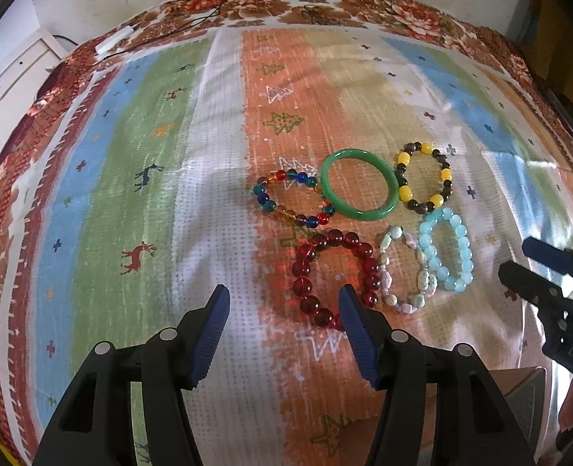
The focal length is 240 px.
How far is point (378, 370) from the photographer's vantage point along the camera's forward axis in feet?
0.212

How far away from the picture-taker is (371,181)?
203 millimetres

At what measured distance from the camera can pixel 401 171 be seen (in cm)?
20.0

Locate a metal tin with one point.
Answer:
(526,409)

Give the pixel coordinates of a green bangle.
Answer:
(361,184)

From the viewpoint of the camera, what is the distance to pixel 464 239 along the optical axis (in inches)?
6.86

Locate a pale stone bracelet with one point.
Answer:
[405,270]

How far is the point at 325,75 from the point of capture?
0.277 m

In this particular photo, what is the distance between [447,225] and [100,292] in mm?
317

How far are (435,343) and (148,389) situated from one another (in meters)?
0.184

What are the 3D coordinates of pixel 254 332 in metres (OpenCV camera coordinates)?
(-0.021, 0.066, 0.148)

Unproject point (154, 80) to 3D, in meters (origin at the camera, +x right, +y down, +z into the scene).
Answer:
(-0.223, -0.258, 0.293)

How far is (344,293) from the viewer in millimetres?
111

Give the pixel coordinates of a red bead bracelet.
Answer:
(334, 276)

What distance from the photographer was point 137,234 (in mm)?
176

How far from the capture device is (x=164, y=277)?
6.36 inches

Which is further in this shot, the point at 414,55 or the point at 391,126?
the point at 414,55

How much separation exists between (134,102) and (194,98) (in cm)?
11.5

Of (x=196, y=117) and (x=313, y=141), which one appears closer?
(x=313, y=141)

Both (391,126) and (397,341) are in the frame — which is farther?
(391,126)

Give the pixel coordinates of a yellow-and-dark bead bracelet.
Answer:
(426,176)

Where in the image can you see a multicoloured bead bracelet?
[291, 201]

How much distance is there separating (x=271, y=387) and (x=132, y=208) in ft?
0.625
